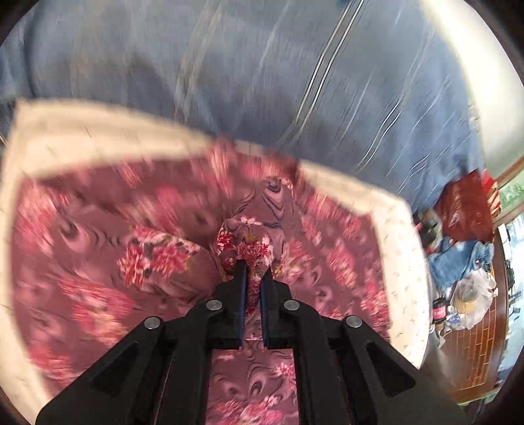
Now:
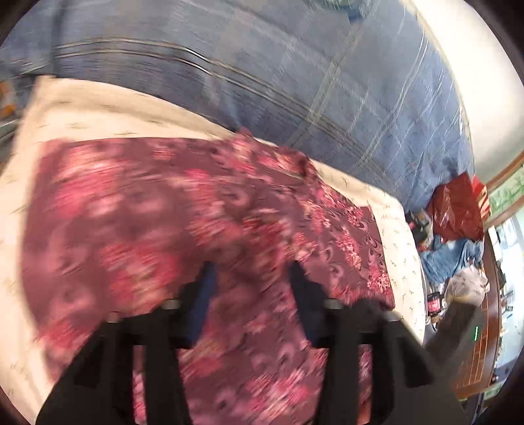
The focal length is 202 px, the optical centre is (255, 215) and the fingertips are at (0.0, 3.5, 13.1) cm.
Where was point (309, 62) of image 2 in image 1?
[296, 53]
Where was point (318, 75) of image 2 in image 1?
[306, 68]
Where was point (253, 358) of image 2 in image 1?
[222, 384]
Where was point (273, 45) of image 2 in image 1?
[251, 40]
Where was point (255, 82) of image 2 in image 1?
[232, 84]
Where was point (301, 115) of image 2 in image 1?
[287, 115]
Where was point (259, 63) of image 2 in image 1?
[235, 62]
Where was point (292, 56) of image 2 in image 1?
[275, 49]
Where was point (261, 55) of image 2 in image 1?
[237, 52]
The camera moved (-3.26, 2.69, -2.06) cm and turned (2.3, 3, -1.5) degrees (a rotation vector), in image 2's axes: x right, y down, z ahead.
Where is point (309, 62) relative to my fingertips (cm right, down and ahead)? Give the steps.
In image 1: (296, 53)
Lens distortion: too large to triangulate
Estimated depth ≈ 20.9 cm
Right of the camera ≈ 7.5 cm
Down from the camera ≈ -20.8 cm
From the fingertips = (right, down, depth) − fingertips = (7.5, -20.8, 20.9) − (0.0, 3.5, 13.1) = (7.5, -24.3, 7.8) cm
Is that point where the fingertips would close? no
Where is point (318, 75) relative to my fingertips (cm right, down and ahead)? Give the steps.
In image 1: (306, 68)
Lens distortion: too large to triangulate
Estimated depth ≈ 22.2 cm
Right of the camera ≈ 8.8 cm
Down from the camera ≈ -19.6 cm
From the fingertips = (right, down, depth) − fingertips = (8.8, -19.6, 22.2) − (0.0, 3.5, 13.1) = (8.8, -23.1, 9.1) cm
Is that point where the fingertips would close? no
